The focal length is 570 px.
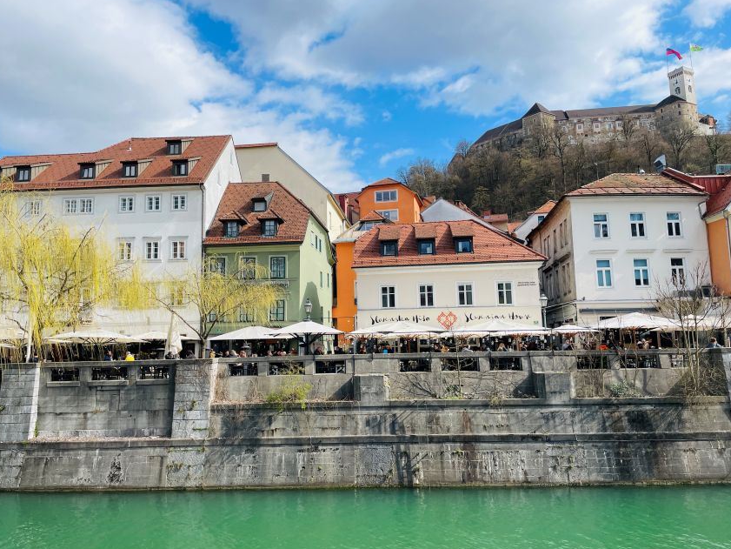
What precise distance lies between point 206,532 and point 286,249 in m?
19.7

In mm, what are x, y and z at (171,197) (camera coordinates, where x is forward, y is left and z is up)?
(35521, 12110, 4779)

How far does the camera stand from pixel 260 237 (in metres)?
34.7

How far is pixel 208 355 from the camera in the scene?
94.7 ft

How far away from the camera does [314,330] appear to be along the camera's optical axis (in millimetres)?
23495

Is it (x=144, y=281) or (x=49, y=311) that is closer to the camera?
(x=49, y=311)

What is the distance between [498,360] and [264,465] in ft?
31.4

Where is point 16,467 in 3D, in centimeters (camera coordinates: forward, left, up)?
(2076, 1277, -705)

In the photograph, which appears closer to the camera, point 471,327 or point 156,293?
point 471,327

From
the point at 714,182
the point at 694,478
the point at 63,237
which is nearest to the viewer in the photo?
the point at 694,478

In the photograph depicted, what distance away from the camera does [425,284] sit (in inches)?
1307

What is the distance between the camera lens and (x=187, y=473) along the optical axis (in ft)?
66.8

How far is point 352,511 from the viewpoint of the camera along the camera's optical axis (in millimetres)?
18270

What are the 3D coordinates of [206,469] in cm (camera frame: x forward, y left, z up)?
(2038, 570, -697)

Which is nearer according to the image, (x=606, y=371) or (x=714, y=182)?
(x=606, y=371)

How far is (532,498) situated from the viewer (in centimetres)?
1890

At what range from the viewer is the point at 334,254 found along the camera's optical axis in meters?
46.5

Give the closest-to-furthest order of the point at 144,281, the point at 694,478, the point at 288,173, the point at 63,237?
the point at 694,478 < the point at 63,237 < the point at 144,281 < the point at 288,173

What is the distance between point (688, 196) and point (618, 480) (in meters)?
20.5

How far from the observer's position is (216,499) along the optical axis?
19.5 metres

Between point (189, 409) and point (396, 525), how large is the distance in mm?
8765

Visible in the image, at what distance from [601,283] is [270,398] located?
69.6 feet

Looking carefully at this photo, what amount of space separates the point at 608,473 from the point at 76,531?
17.3 metres
